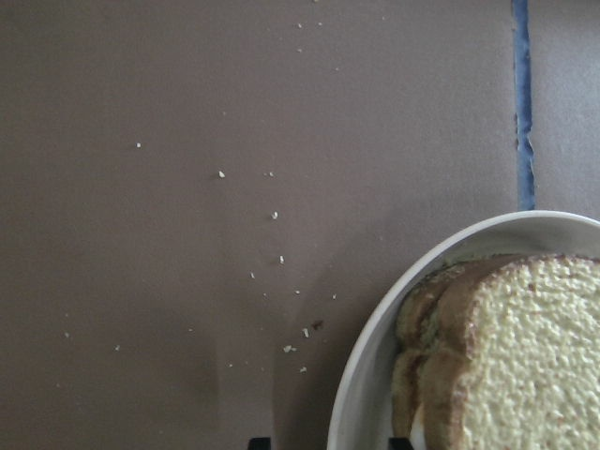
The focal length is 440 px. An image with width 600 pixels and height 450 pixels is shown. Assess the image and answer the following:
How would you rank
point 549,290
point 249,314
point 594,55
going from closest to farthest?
point 549,290, point 249,314, point 594,55

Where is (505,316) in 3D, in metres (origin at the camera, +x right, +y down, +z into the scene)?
(0.071, 0.031, 0.151)

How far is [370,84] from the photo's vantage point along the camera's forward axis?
0.202m

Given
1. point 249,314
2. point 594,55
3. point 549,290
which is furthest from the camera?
point 594,55

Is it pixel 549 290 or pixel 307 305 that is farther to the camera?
pixel 307 305

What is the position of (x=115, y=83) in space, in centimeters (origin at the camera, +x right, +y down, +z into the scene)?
(-7.4, -5.8, 17.5)

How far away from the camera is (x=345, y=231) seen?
195 mm

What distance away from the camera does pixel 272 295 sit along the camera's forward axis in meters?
0.186

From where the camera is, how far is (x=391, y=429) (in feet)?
0.608

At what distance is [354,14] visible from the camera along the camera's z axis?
0.663 feet

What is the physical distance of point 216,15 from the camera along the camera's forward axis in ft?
0.610

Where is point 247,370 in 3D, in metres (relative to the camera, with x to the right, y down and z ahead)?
(-0.022, 0.060, 0.181)

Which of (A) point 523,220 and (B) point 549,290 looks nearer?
(B) point 549,290

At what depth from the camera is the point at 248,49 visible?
189 mm

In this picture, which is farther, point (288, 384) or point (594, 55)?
point (594, 55)

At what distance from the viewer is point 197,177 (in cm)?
18.1

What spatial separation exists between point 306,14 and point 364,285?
0.409 ft

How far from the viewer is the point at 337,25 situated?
0.200 meters

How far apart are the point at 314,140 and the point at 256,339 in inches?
3.55

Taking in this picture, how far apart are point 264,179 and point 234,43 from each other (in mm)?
60

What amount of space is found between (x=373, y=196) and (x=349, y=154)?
0.022m

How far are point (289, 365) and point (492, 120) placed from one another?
0.154 meters

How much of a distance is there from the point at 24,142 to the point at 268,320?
11.8cm
